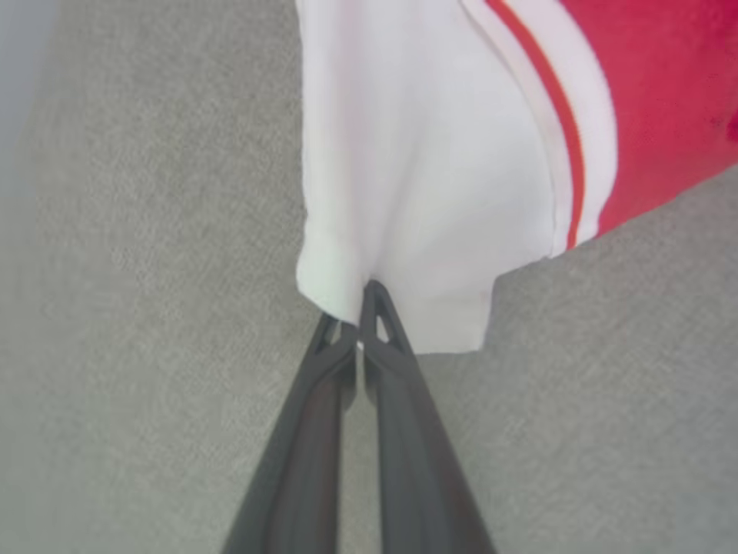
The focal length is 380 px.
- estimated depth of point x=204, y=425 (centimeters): 19
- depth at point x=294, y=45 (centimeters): 15
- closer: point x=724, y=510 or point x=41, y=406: point x=724, y=510
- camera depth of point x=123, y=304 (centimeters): 19
